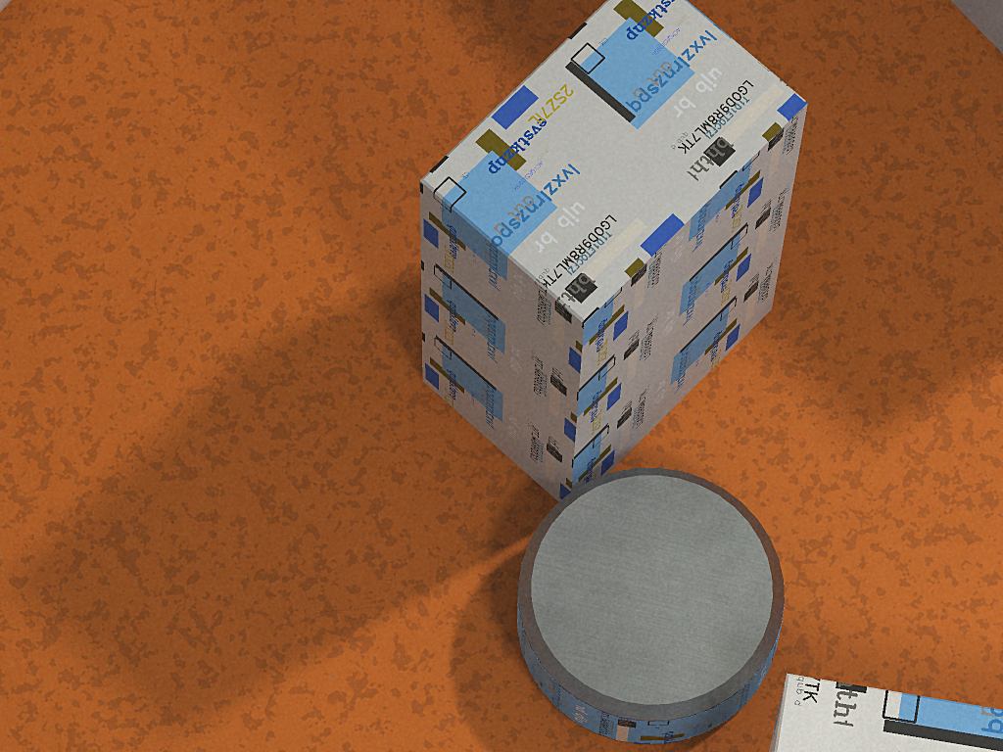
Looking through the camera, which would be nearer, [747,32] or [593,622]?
[593,622]

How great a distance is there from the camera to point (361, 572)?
1.52m

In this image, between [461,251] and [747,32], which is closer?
[461,251]

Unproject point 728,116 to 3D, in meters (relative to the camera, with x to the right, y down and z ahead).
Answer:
(0.068, -0.078, 1.391)

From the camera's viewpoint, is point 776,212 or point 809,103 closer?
point 776,212

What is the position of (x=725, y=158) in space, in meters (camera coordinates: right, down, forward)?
(0.067, -0.065, 1.387)

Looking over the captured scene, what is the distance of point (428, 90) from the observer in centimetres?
157.8

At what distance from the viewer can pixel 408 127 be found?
1.57 metres

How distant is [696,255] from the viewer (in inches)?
55.80

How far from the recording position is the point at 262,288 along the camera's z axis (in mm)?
1552

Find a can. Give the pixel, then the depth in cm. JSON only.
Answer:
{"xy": [649, 605], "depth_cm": 147.6}

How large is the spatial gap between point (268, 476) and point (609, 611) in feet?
0.42

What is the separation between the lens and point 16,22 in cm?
158.6

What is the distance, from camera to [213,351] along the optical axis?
154.3 centimetres

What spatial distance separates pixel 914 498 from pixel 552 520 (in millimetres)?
126

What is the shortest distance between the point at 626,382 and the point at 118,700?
0.20 m

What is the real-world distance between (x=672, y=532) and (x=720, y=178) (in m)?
0.15

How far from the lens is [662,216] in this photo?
1379mm
